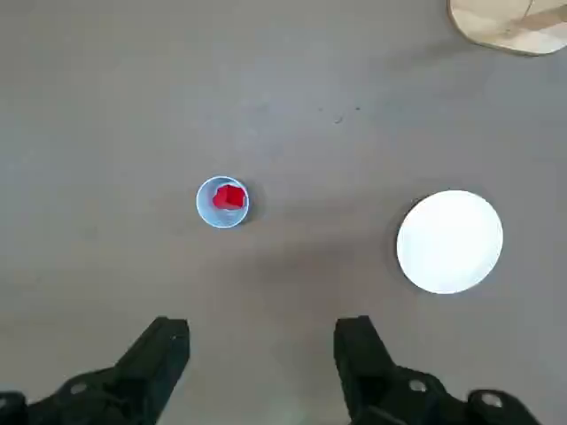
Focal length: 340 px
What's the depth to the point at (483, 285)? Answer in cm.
About 61.9 cm
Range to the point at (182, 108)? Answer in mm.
About 551 mm
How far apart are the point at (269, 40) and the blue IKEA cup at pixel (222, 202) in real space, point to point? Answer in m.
About 0.265 m
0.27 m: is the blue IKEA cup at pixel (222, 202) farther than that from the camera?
Yes
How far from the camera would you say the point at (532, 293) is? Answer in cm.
About 62.3 cm
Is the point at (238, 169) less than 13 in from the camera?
No
